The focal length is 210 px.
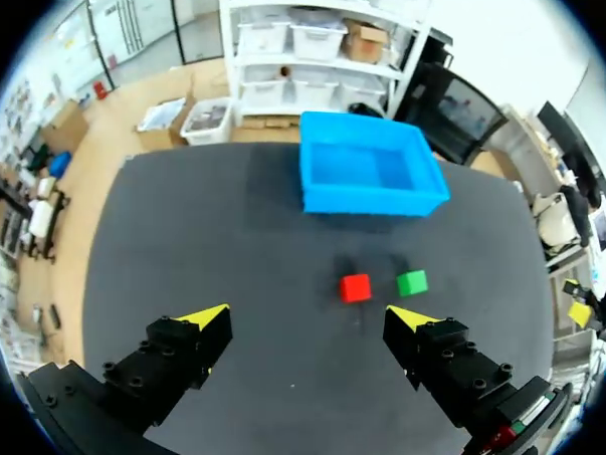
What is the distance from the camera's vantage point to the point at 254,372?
0.707ft

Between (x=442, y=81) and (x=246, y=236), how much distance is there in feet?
3.604

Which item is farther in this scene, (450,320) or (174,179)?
(174,179)

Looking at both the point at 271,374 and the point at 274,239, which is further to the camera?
the point at 274,239

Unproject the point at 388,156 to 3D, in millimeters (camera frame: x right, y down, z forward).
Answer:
(171, -144, 386)

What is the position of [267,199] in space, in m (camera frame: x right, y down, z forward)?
(-0.054, -0.043, 0.322)

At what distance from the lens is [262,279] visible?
0.882 feet

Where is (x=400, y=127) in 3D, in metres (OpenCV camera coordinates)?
(0.181, -0.189, 0.335)

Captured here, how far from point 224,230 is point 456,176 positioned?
19.84 inches

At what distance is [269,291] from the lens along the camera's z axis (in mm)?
263

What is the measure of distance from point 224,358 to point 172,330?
203 mm

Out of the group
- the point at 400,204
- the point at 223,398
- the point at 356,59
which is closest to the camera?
the point at 223,398

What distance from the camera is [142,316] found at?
0.221m

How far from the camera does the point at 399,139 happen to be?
0.361 metres

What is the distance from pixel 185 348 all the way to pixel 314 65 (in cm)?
164.2

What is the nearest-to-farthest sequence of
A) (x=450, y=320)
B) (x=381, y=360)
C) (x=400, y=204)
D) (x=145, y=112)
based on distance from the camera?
1. (x=450, y=320)
2. (x=381, y=360)
3. (x=400, y=204)
4. (x=145, y=112)

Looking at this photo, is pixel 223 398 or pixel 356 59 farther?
pixel 356 59

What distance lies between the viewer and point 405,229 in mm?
320

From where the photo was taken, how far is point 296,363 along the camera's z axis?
8.90 inches

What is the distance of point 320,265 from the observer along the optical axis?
0.933 ft

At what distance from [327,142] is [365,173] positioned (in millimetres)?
94

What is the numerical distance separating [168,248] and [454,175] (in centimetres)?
59.3

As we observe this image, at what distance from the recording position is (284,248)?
0.290m
